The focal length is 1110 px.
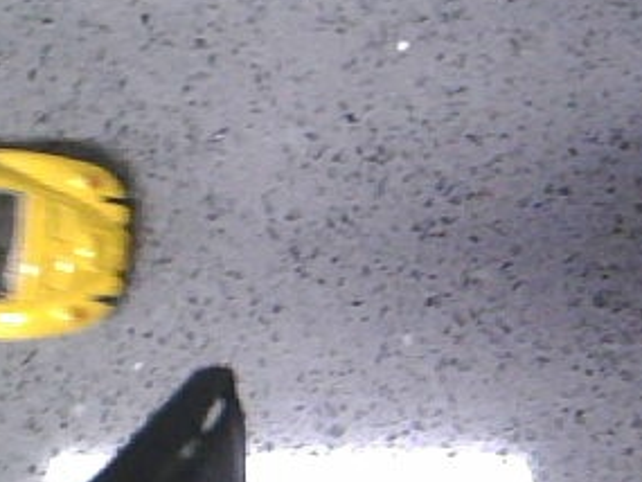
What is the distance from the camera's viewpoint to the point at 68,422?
0.301 m

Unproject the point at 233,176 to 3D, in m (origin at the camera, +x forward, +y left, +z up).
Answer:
(0.293, 0.023, 0.017)

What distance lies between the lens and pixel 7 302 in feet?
0.923

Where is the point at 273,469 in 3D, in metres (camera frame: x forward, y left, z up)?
(0.288, 0.011, -0.057)

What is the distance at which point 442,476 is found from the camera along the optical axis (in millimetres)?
279

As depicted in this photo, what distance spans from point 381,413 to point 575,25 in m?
0.109

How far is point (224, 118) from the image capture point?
0.962 feet

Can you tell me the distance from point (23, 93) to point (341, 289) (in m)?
0.101

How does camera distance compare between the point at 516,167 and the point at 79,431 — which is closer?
the point at 516,167

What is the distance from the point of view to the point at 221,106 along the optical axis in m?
0.293

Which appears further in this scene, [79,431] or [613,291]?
[79,431]

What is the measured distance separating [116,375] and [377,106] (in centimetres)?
9.6

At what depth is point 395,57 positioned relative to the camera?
0.284m

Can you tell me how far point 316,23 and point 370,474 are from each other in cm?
11.5

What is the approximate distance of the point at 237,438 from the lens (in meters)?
0.107

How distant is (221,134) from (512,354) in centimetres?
9.4

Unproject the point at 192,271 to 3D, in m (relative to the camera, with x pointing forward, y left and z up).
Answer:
(0.294, 0.033, -0.008)

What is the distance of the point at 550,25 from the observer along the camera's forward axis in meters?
0.276

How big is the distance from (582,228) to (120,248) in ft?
0.384

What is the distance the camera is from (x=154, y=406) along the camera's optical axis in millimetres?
296
